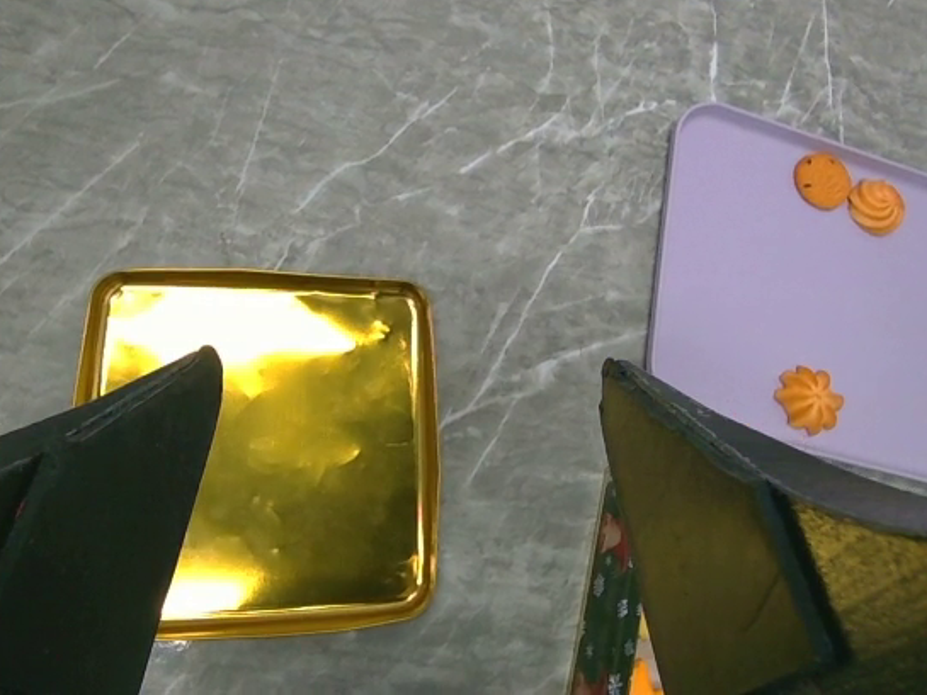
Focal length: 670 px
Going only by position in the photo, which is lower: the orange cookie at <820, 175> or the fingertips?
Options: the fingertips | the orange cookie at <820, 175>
the fingertips
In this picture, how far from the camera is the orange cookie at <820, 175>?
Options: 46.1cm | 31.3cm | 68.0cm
46.1cm
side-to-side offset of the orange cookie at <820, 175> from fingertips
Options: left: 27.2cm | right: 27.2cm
right: 27.2cm
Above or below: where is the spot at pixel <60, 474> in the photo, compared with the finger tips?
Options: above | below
below
